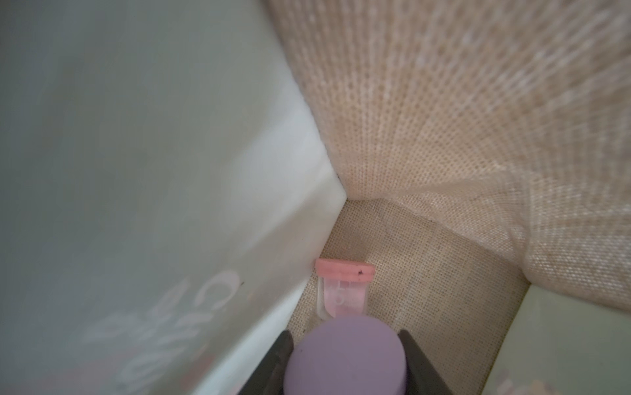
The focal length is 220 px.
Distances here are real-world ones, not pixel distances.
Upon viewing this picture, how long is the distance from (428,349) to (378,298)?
1.98 inches

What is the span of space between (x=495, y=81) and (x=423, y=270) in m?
0.15

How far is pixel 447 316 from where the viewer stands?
6.74 inches

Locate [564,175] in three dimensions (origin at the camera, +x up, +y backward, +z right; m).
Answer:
(0.009, -0.065, 0.070)

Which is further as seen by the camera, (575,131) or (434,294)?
(434,294)

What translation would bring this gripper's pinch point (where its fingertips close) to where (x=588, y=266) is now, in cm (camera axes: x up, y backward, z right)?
(2.5, -0.4, 11.8)

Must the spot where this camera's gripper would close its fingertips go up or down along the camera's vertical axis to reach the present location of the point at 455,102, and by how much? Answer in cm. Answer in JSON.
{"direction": "up", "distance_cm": 7.5}

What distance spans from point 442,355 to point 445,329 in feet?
0.06

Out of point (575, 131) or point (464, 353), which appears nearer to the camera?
point (575, 131)

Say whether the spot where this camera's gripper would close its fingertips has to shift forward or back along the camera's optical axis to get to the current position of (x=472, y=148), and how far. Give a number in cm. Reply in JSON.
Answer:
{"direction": "back", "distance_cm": 2.8}

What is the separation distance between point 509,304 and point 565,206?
12.9 cm

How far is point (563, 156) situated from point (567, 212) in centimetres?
3.2

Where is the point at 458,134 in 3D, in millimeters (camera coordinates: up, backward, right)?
(19, -63, 37)

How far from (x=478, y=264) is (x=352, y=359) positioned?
0.493ft

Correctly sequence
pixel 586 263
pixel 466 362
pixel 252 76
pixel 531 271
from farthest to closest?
pixel 466 362
pixel 531 271
pixel 586 263
pixel 252 76

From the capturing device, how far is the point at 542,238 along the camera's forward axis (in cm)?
10.5

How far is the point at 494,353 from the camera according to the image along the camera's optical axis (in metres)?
0.17

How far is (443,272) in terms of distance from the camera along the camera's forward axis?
175 millimetres

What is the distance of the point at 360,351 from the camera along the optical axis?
0.07 m

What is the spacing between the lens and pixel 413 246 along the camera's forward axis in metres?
0.18

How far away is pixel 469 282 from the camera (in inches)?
6.82

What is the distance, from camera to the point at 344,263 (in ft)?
0.52

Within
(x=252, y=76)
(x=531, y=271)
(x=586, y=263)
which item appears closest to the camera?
(x=252, y=76)

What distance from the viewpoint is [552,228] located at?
91mm

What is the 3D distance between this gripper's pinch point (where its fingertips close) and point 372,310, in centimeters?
9.2

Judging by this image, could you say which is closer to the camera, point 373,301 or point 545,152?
point 545,152

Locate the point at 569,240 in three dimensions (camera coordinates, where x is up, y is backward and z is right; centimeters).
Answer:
(-1.3, -9.2, 10.1)
